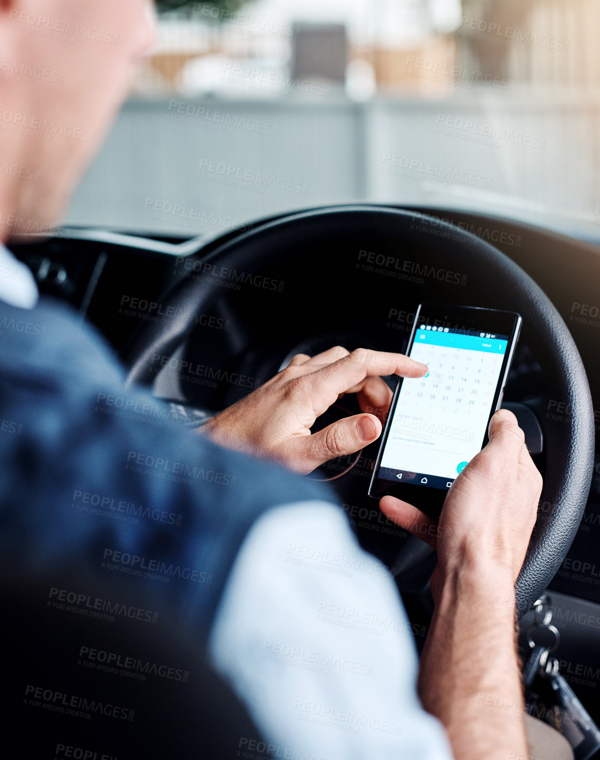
distance camera to the smartphone: 801mm
farther of pixel (139, 503) and the steering wheel: The steering wheel
sensor-to-pixel (123, 568) distance: 600mm
pixel (431, 421) z-depth: 797mm
line length the steering wheel at (481, 292) to the smartphone at (444, 402): 125mm
sensor-to-pixel (82, 18) distance: 581mm
